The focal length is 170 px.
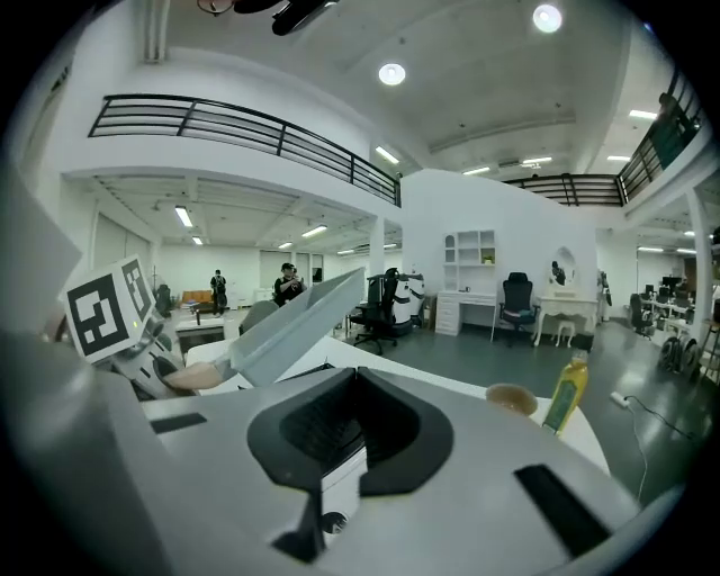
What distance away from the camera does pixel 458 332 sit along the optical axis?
273.1cm

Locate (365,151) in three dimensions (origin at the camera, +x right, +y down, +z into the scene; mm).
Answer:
(153, -3346, 3596)

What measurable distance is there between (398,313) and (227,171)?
330.2cm

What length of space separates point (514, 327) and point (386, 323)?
215.6 cm

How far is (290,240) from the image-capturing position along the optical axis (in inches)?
207.16

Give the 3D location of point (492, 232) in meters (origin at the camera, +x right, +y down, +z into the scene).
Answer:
(2.341, -0.928, 2.464)

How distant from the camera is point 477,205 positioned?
2.621 metres

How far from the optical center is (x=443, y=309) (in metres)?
2.771

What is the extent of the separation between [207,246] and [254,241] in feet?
5.811

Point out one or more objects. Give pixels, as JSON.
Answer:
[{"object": "pan", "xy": [298, 315]}]

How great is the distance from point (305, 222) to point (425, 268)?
10.305 ft

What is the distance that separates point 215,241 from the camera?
4537mm

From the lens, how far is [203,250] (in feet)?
15.132

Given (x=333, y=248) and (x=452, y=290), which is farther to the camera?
(x=333, y=248)

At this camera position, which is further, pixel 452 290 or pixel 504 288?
pixel 452 290

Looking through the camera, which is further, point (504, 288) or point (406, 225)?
point (406, 225)

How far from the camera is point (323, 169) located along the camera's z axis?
285.6 cm

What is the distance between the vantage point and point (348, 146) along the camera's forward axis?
324.5 centimetres
